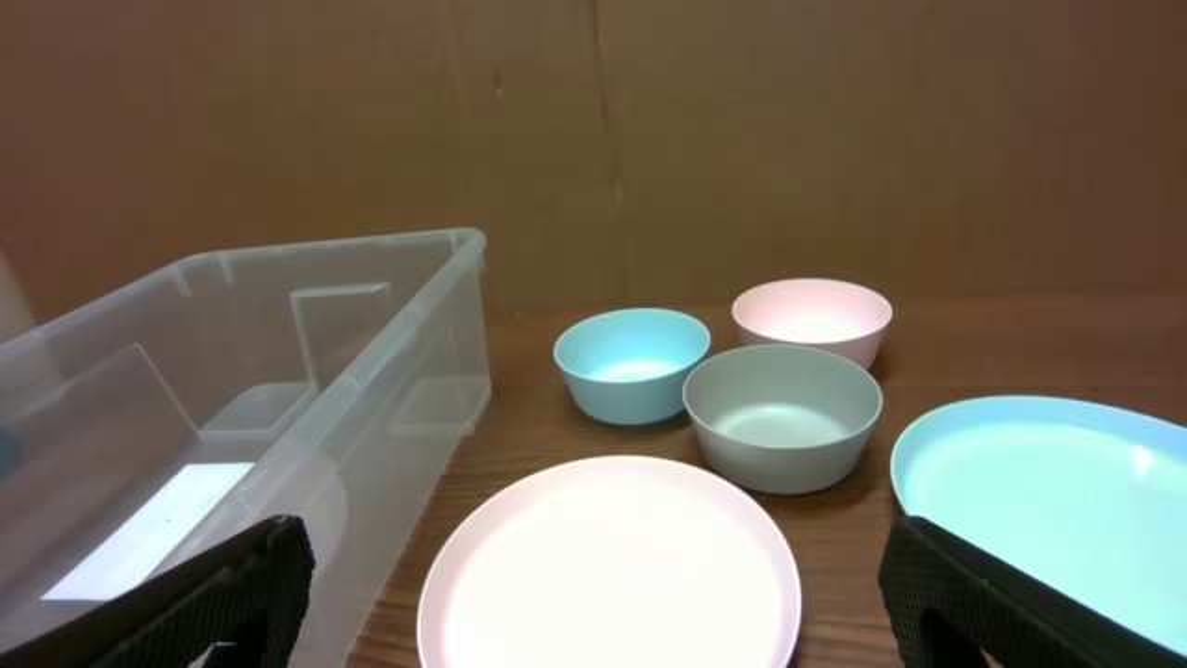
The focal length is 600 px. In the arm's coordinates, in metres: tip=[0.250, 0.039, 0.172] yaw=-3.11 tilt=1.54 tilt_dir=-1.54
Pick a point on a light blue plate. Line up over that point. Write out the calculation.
Light blue plate: pixel (1048, 475)
Spot straight below the gripper: below the picture
Gap right in the picture ≈ 0.245 m
Gap up in the picture ≈ 0.202 m
Picture right, in the arm's axes = (cos(yaw), sin(yaw)) = (cos(-3.11), sin(-3.11)) = (-1.000, -0.032)
Picture up, in the arm's axes = (-sin(yaw), cos(yaw)) = (0.032, -1.000)
Move = gap right × picture right + gap up × picture up = 0.245 × (-1.000, -0.032) + 0.202 × (0.032, -1.000) = (-0.239, -0.210) m
Goal = tip + move = (0.250, 0.039) + (-0.239, -0.210) = (0.011, -0.171) m
Distance to move = √((-0.239)² + (-0.210)²) = 0.318 m
Lined up before the move (within 0.02 m)? 0.318 ≥ 0.02, so no
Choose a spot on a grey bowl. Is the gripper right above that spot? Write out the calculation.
Grey bowl: pixel (781, 399)
Spot straight below the gripper: below the picture
Gap right in the picture ≈ 0.117 m
Gap up in the picture ≈ 0.296 m
Picture right, in the arm's axes = (cos(yaw), sin(yaw)) = (cos(-3.11), sin(-3.11)) = (-1.000, -0.032)
Picture up, in the arm's axes = (-sin(yaw), cos(yaw)) = (0.032, -1.000)
Move = gap right × picture right + gap up × picture up = 0.117 × (-1.000, -0.032) + 0.296 × (0.032, -1.000) = (-0.108, -0.300) m
Goal = tip + move = (0.250, 0.039) + (-0.108, -0.300) = (0.142, -0.261) m
Distance to move = √((-0.108)² + (-0.300)²) = 0.319 m
Lined up (within 0.02 m)? 0.319 ≥ 0.02, so no
